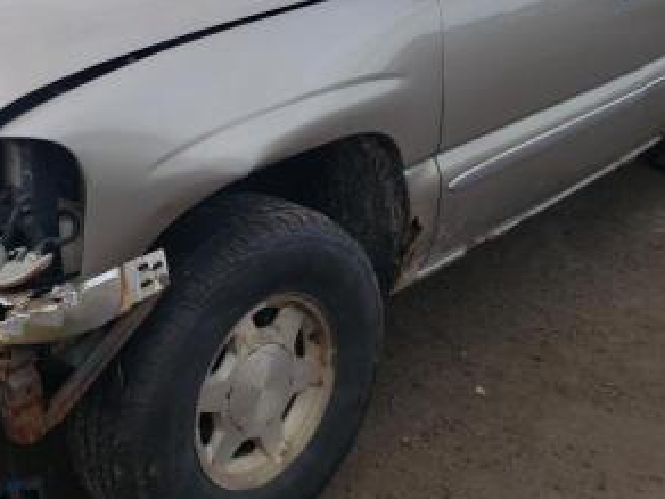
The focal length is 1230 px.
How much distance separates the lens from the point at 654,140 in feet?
15.6

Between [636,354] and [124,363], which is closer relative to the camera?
[124,363]

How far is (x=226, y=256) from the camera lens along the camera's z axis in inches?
102

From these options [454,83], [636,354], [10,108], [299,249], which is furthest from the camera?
[636,354]

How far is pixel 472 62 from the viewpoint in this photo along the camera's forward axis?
3273 mm

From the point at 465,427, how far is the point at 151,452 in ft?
4.19

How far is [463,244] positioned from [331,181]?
59cm

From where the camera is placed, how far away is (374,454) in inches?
134

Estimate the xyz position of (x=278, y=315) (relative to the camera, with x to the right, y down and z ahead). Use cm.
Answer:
(-12, 15, 285)

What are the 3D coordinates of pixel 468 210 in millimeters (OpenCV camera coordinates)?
(374, -110, 3499)

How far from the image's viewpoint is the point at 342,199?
3245 mm

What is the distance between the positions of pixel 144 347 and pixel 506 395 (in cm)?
159

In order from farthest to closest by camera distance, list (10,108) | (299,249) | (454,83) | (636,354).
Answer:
(636,354) > (454,83) > (299,249) > (10,108)

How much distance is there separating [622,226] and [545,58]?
1796 mm

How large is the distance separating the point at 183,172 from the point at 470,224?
1343 mm

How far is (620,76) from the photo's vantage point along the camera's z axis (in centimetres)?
413

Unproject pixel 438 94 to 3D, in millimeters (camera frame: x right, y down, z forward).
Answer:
(268, -397, 3173)

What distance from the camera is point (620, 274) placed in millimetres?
4759

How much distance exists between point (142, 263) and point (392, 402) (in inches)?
58.4

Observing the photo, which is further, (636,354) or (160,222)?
(636,354)

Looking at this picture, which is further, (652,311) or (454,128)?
(652,311)

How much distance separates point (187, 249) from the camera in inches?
102

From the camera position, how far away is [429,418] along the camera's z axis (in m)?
3.62
